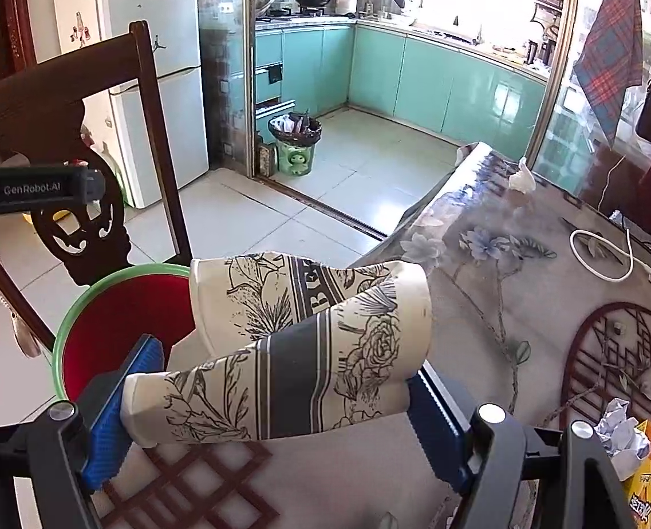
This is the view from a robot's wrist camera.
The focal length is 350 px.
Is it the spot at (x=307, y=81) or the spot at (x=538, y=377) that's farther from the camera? The spot at (x=307, y=81).
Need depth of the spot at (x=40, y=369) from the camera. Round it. 0.9 m.
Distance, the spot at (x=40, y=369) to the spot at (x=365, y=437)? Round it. 1.2 m.
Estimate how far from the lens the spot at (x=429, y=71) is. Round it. 2.2 m.
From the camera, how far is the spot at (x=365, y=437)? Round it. 0.2 m.
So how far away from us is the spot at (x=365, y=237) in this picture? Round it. 1.6 m.
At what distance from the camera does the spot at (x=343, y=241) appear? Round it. 1.5 m.
